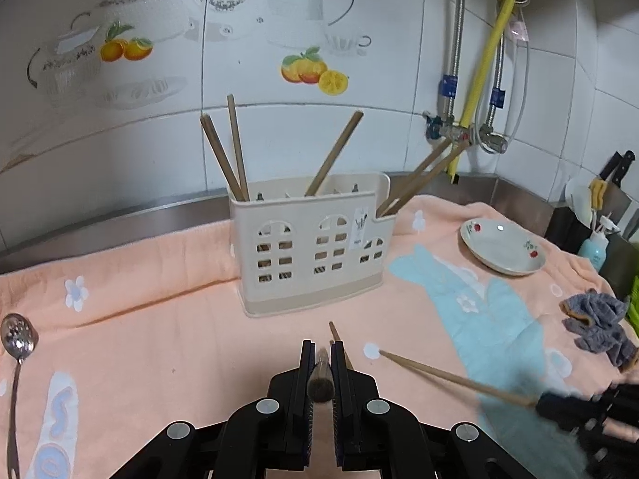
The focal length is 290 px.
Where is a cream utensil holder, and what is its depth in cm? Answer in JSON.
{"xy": [311, 246], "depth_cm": 30.0}
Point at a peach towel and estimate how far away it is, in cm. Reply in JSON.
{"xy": [132, 329], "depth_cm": 28.9}
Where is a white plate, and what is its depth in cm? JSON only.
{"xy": [502, 248], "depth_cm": 49.7}
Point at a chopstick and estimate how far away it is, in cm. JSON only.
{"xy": [319, 381], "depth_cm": 9.5}
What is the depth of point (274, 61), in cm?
28.1
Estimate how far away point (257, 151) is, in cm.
34.7
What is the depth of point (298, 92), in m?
0.320
